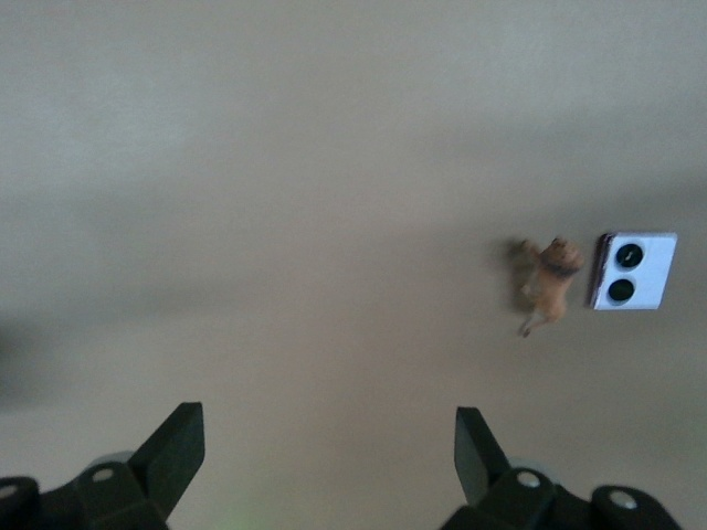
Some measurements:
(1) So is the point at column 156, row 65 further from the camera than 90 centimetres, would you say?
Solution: no
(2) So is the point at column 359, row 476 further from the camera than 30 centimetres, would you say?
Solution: yes
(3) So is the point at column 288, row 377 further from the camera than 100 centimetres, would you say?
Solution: no
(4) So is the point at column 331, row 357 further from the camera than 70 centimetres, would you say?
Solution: no
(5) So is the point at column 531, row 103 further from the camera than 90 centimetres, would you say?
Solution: no
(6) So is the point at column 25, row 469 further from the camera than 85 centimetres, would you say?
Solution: no
